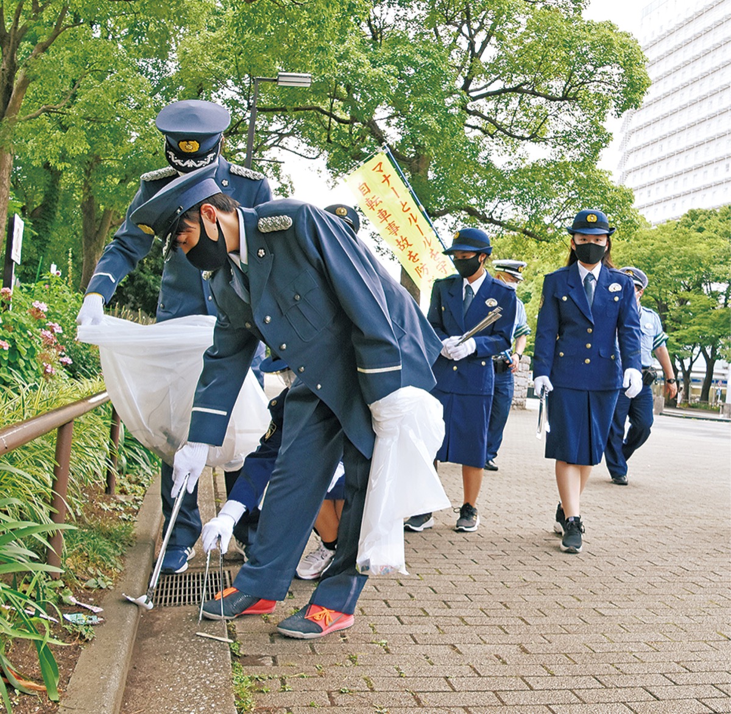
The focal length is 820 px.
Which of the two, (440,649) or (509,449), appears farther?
(509,449)

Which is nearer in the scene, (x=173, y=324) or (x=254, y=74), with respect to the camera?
(x=173, y=324)

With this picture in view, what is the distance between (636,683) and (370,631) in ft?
3.57

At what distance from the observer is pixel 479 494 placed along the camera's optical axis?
7656 mm

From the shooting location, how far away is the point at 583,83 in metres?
21.1

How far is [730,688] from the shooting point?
3.04m

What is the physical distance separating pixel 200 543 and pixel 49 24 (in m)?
11.9

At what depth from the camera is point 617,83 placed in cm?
2111

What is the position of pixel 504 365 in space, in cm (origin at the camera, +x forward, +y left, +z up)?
(700, -118, -8)

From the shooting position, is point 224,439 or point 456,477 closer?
point 224,439

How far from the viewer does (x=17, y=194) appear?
25.7 meters

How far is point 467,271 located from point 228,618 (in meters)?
3.11

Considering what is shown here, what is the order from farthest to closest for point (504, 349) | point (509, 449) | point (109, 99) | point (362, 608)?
point (109, 99) → point (509, 449) → point (504, 349) → point (362, 608)

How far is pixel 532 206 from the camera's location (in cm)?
2095

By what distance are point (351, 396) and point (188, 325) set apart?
1.23 meters

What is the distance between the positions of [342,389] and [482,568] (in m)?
1.97

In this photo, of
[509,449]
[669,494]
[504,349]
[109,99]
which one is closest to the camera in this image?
[504,349]

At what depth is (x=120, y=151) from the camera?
55.3 feet

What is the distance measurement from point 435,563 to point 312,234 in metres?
2.43

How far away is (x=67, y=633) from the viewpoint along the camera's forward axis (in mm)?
2900

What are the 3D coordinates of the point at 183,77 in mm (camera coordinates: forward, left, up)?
(18328, 4050, 6221)

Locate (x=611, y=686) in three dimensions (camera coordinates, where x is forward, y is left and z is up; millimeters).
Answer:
(3010, -901, -1204)

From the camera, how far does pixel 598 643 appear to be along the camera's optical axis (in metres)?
3.49
